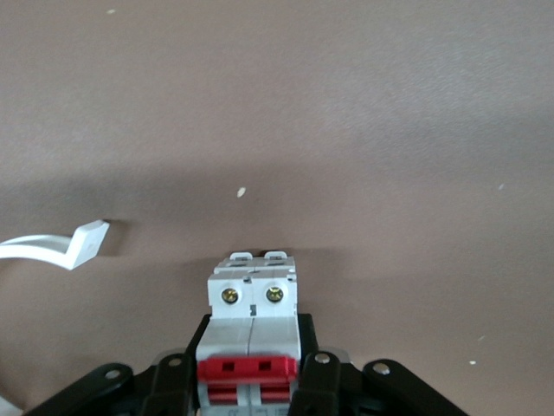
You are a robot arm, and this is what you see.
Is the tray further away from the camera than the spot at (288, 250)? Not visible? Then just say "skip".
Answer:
skip
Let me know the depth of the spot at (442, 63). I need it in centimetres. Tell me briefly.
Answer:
The spot at (442, 63) sits about 15.7 cm away.
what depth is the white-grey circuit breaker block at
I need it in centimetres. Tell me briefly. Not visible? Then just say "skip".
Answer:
Roughly 13.6 cm.
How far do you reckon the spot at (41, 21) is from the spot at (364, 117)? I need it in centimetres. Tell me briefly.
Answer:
roughly 16.0 cm
